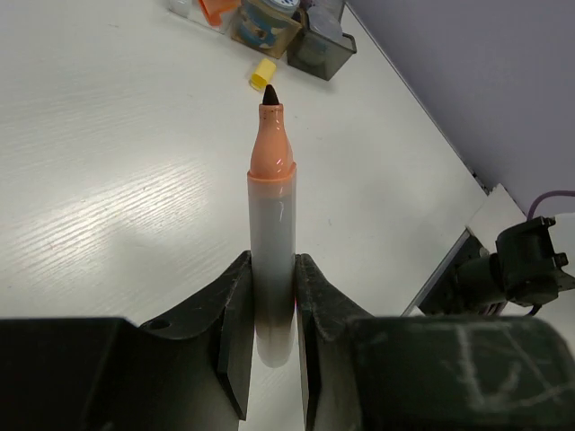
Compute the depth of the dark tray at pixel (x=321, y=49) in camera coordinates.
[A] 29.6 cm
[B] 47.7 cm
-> B
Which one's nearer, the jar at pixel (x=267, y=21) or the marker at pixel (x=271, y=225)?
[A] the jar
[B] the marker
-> B
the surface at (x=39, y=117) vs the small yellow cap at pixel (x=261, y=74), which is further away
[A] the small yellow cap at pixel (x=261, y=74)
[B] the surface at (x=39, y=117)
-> A
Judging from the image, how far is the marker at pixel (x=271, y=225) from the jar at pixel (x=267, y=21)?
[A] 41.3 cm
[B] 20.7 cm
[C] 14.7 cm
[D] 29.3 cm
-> A
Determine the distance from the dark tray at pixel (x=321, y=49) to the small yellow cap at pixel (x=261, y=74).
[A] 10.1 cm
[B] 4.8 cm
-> A
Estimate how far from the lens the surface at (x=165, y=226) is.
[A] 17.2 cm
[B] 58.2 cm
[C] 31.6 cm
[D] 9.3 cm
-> C
